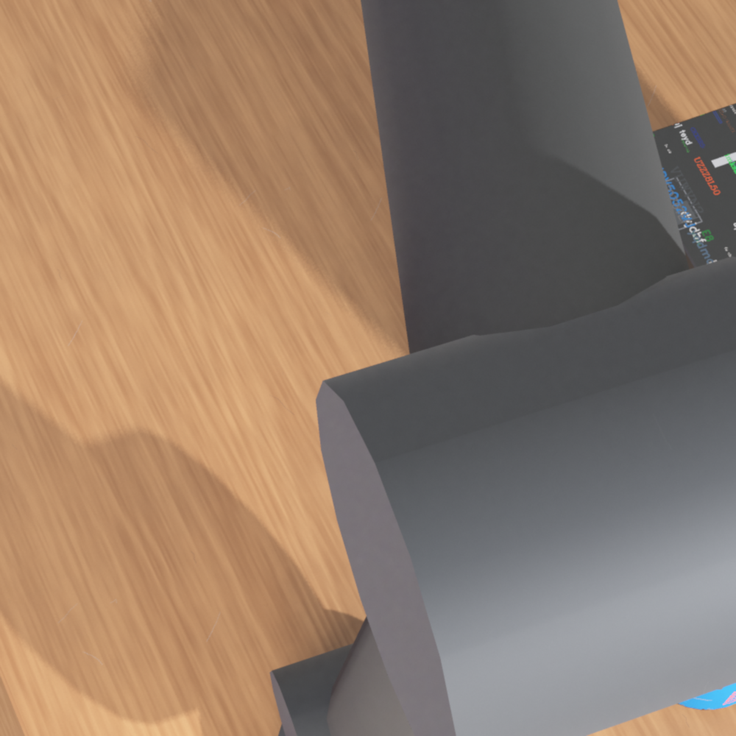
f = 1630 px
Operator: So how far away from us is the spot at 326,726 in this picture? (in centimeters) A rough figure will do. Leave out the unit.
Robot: 67
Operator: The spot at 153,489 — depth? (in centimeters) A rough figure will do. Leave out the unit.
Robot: 86
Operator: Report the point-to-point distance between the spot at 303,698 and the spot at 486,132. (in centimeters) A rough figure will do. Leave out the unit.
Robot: 39
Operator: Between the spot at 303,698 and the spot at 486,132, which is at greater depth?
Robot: spot at 303,698
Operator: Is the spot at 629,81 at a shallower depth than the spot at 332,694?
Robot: Yes.
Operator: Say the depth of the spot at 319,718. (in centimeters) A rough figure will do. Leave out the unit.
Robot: 67
